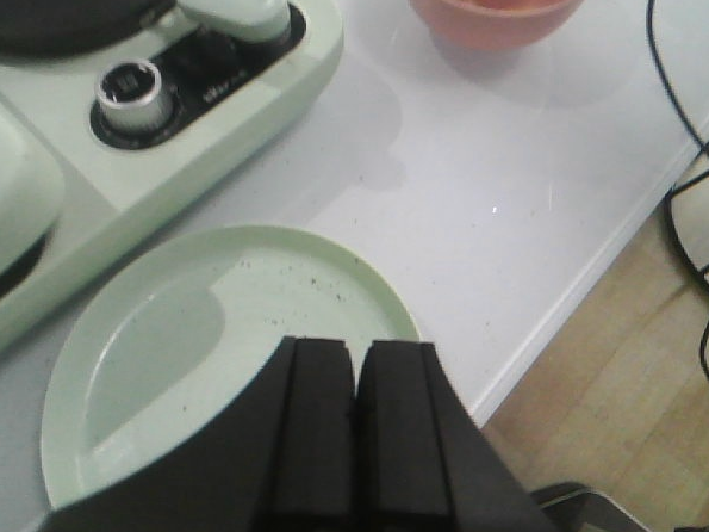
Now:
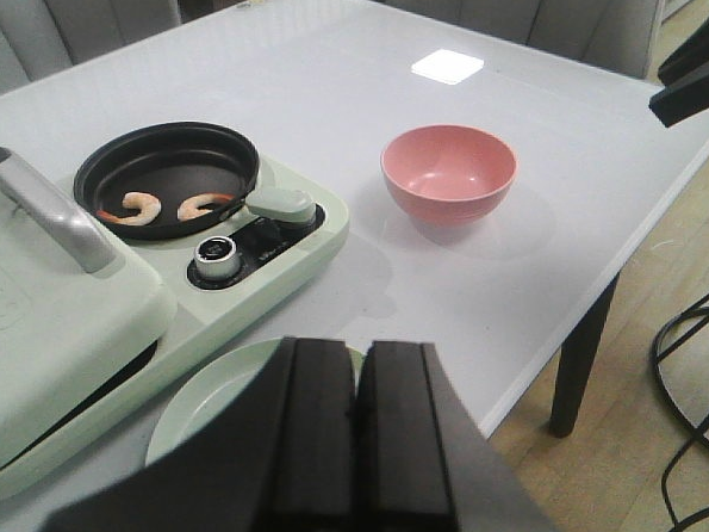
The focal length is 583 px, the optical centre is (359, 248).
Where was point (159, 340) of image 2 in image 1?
[44, 238]
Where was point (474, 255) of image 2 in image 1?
[519, 99]
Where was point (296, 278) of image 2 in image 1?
[261, 132]
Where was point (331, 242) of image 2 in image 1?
[315, 74]
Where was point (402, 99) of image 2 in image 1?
out of view
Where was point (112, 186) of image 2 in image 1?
out of view
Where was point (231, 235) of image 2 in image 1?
[157, 57]
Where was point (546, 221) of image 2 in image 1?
[623, 49]
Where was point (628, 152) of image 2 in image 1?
out of view
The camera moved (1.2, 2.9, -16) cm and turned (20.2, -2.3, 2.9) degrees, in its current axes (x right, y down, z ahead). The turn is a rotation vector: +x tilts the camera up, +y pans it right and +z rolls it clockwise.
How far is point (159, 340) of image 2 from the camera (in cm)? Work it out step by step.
Same point in image 1: (44, 238)
Lens distortion: small
With the camera's turn undone = (44, 238) rotated by (-20.2, 2.3, -2.9) degrees = (60, 466)
Shift in y = 466 - 340 = 126 px
Pixels from centre = 466 - 248 = 218 px
Depth = (focal length * move down - pixels from centre * move ahead) / shift = (583 * 2.9 - 218 * (-16)) / 126 = (1690.7 - (-3488)) / 126 = 5178.7 / 126 = 41.1 cm
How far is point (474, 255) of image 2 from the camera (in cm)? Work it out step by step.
Same point in image 1: (519, 99)
Lens distortion: small
With the camera's turn undone = (519, 99) rotated by (-20.2, 2.3, -2.9) degrees = (537, 299)
Shift in x = 537 - 474 = 63 px
Pixels from centre = 537 - 359 = 178 px
Depth = (focal length * move right - pixels from centre * move ahead) / shift = (583 * 1.2 - 178 * (-16)) / 63 = (699.6 - (-2848)) / 63 = 3547.6 / 63 = 56.3 cm
